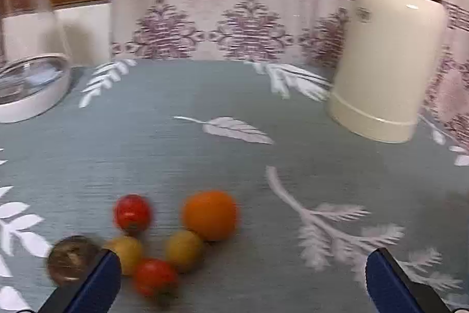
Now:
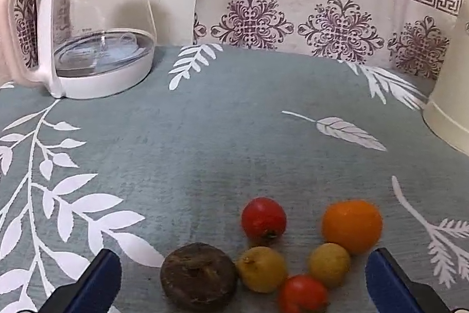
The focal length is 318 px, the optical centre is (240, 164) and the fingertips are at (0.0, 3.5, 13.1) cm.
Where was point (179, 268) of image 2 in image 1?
[55, 256]
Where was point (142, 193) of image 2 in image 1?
[44, 199]
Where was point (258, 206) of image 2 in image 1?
[126, 202]
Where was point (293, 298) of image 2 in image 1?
[146, 279]
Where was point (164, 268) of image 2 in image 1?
[49, 258]
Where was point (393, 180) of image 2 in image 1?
[269, 170]
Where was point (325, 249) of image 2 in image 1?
[177, 236]
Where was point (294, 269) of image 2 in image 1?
[158, 255]
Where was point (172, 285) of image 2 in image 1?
[53, 270]
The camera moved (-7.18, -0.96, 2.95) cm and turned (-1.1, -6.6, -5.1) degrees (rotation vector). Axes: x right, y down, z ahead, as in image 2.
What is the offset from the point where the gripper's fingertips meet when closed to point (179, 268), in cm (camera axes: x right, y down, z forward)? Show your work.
In image 1: (55, 256)
Lens distortion: too large to triangulate
Depth ≈ 15.9 cm
Right of the camera ≈ -3.2 cm
Down from the camera ≈ 5.5 cm
From the fingertips = (right, down, depth) − fingertips = (-3.2, 5.5, 15.9) − (0.0, 3.5, 13.1) = (-3.2, 2.0, 2.8) cm
Between the fingers? no
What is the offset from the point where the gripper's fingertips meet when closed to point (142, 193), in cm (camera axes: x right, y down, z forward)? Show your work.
In image 1: (44, 199)
Lens distortion: too large to triangulate
Depth ≈ 22.3 cm
Right of the camera ≈ -7.2 cm
Down from the camera ≈ 2.1 cm
From the fingertips = (right, down, depth) − fingertips = (-7.2, 2.1, 22.3) − (0.0, 3.5, 13.1) = (-7.2, -1.4, 9.2) cm
Between the fingers? no
